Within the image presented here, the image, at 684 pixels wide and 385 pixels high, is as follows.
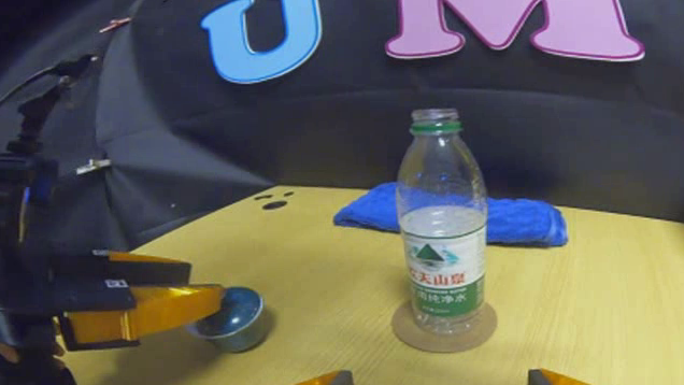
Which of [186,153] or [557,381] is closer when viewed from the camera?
[557,381]

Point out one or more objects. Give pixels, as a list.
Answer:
- teacup (232, 321)
- coaster (442, 343)
- water bottle (442, 229)

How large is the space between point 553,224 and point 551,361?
0.835 ft

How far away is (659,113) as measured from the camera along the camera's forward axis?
423 mm

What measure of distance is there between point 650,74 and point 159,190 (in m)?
1.118

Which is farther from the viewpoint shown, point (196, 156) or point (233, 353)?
point (196, 156)

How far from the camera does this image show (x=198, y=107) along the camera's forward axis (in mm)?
839

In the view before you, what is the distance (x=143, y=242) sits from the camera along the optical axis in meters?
0.921

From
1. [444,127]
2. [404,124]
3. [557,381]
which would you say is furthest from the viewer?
[404,124]

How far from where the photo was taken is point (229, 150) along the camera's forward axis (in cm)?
88.6

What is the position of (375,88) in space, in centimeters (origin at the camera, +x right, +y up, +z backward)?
(5.6, 24.0, -68.8)

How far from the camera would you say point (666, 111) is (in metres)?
0.414

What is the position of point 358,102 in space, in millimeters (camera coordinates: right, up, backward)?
(26, 213, -719)

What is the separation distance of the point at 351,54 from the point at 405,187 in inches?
21.45

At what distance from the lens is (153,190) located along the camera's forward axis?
0.879 metres

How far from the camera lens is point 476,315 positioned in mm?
267

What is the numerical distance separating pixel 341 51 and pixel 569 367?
28.16 inches

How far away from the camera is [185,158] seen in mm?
869
